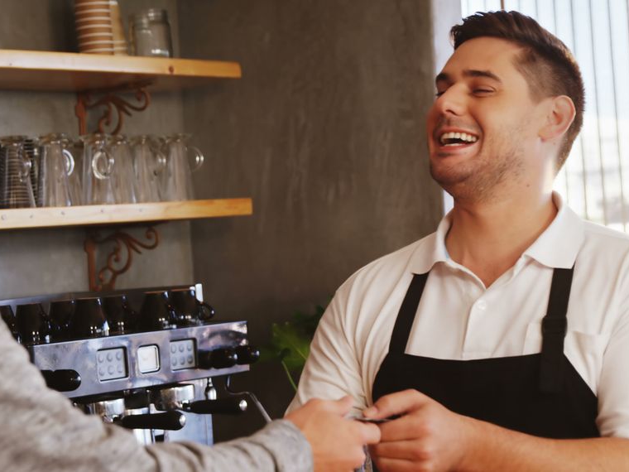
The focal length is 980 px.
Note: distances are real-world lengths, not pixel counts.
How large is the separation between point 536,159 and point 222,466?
37.5 inches

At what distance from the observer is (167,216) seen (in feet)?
9.39

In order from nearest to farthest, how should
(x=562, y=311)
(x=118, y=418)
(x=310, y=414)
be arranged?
(x=310, y=414), (x=562, y=311), (x=118, y=418)

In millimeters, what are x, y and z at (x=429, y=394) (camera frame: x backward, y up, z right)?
(-1609, -259, 187)

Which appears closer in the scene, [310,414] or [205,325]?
[310,414]

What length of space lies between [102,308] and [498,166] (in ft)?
4.00

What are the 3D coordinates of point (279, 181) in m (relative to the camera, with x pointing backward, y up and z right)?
(-3.23, 0.18, -0.12)

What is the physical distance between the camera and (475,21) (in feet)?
5.91

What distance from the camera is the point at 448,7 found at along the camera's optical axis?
2.81 metres

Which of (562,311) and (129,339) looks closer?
(562,311)

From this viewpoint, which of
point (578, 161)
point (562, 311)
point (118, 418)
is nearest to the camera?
point (562, 311)

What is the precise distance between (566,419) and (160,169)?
5.67ft

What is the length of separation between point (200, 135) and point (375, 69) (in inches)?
31.9

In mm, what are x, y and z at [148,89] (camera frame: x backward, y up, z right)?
(-3262, 488, -554)

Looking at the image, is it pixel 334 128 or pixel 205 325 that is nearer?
pixel 205 325

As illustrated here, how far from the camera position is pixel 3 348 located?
897mm

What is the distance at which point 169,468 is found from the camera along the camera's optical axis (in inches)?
38.6

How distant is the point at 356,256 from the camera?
2998 millimetres

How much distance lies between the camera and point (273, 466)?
1.08 m

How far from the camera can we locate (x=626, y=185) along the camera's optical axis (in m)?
2.73

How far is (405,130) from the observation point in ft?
9.32

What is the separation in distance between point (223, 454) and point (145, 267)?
2368 millimetres

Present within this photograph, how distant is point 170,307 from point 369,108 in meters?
0.86
